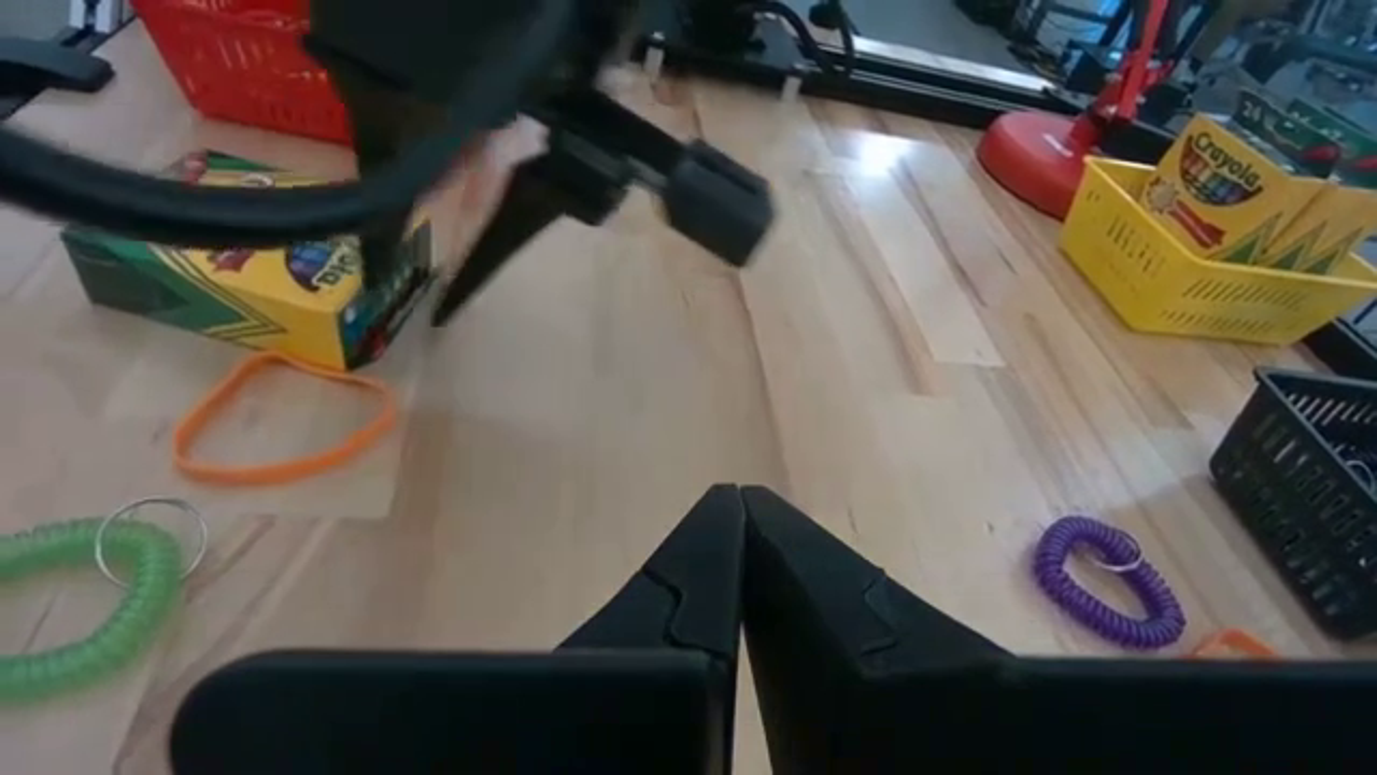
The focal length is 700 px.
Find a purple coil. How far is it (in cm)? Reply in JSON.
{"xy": [1150, 633], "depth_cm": 24.3}
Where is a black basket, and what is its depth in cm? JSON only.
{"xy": [1294, 463], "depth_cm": 27.9}
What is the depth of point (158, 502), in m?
0.201
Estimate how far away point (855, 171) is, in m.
0.474
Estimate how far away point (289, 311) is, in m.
0.231
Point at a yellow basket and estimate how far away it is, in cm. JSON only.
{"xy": [1173, 291], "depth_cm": 37.7}
